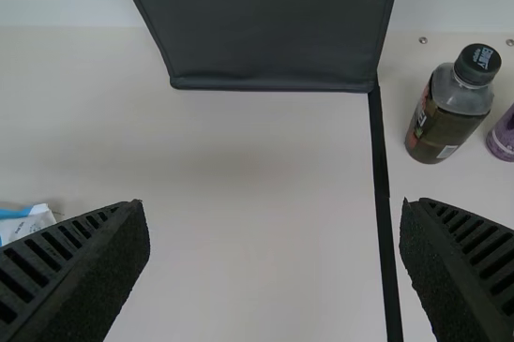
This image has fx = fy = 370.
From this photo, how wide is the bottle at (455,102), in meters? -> 0.070 meters
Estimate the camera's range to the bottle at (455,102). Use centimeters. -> 38.3 centimeters
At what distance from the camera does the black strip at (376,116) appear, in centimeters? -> 52.3 centimeters
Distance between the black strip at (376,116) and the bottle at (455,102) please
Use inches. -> 5.9 inches
